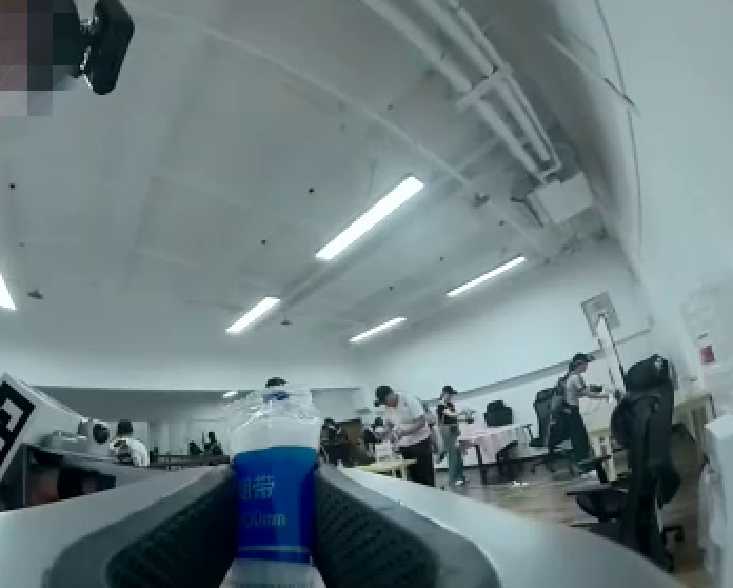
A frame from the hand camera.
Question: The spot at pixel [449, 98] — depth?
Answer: 277.3 centimetres

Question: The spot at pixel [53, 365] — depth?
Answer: 302.9 centimetres

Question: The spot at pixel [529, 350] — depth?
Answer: 539.9 centimetres

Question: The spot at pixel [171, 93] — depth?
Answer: 201.4 centimetres

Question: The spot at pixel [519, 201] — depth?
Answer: 328.4 centimetres

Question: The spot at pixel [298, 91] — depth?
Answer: 239.7 centimetres

